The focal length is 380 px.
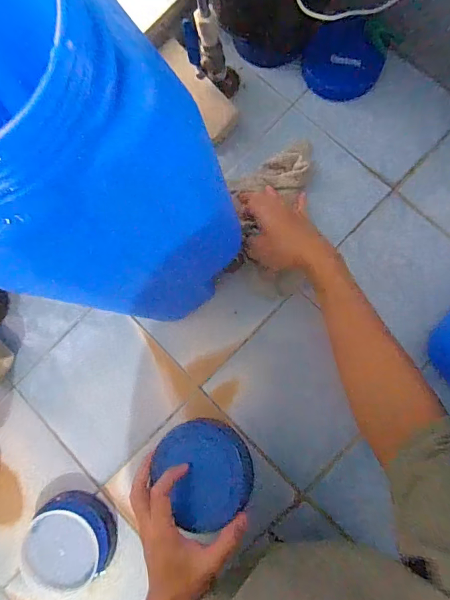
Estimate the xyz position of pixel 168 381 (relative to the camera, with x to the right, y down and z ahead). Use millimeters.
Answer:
(-81, 119, 550)

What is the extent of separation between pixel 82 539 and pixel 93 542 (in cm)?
1.6

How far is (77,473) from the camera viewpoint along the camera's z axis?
0.553 m

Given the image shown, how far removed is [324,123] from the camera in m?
0.568

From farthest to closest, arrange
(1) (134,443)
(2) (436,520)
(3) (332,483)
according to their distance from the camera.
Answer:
1. (1) (134,443)
2. (3) (332,483)
3. (2) (436,520)

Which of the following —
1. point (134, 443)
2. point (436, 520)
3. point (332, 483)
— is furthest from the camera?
point (134, 443)

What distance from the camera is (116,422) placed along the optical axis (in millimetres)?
556

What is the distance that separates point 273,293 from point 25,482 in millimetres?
451

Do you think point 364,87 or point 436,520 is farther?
point 364,87

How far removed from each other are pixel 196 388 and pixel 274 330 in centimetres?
13.9

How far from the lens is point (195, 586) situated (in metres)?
0.382

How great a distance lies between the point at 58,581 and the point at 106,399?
0.242 metres

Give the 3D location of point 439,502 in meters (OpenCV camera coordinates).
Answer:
(0.177, 0.168, 0.306)

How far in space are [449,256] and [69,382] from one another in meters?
0.577

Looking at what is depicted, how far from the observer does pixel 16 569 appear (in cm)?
53.9

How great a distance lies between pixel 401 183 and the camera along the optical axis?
1.770 ft

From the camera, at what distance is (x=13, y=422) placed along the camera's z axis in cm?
57.3

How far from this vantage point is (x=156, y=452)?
0.461 m

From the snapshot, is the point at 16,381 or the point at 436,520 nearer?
the point at 436,520

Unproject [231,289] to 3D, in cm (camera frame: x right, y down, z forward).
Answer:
(1.0, -1.5, 54.8)

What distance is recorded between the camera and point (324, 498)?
1.628ft

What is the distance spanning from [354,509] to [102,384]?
0.386 m

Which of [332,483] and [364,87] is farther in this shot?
[364,87]
